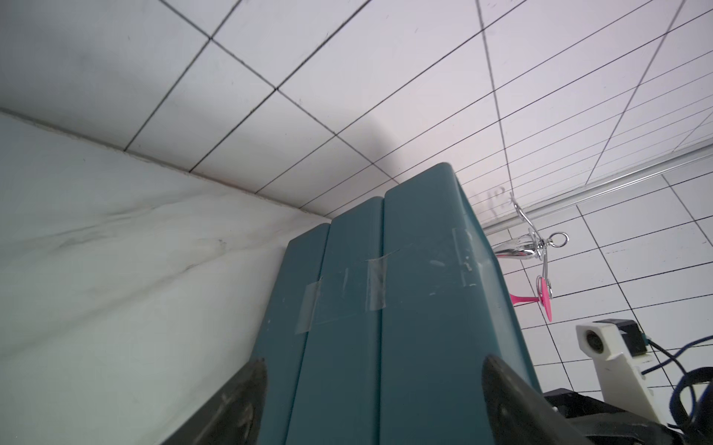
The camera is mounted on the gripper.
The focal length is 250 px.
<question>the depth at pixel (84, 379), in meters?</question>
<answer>Roughly 0.154 meters.</answer>
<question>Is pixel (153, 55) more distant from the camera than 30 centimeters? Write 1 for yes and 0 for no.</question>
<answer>0</answer>
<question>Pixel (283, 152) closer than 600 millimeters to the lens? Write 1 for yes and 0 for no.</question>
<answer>1</answer>
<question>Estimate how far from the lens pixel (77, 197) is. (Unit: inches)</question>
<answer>It's roughly 7.1 inches from the lens.</answer>
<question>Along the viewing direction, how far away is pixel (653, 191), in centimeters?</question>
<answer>Roughly 56.2 centimeters.</answer>
